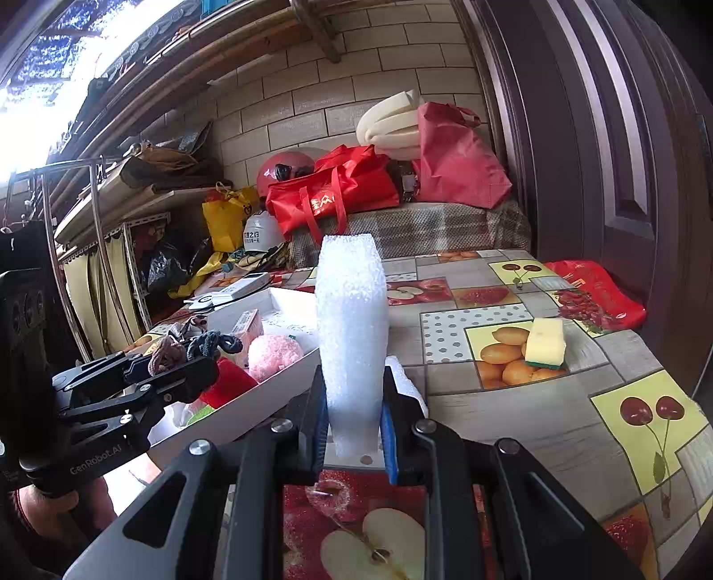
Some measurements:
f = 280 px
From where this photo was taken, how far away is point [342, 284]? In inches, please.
2.9
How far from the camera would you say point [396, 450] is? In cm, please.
7.2
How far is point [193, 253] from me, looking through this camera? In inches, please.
40.6
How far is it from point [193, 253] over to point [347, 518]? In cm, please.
118.1
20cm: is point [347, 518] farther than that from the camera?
no
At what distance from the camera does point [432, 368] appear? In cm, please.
27.8
